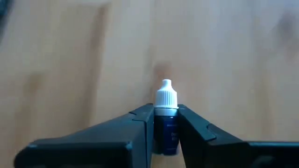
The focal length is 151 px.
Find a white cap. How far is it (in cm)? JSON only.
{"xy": [166, 95], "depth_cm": 9.4}
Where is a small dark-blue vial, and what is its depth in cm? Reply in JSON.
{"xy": [166, 133], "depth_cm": 8.9}
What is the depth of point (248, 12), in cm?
12.4
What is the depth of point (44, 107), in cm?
11.3
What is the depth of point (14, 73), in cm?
12.0
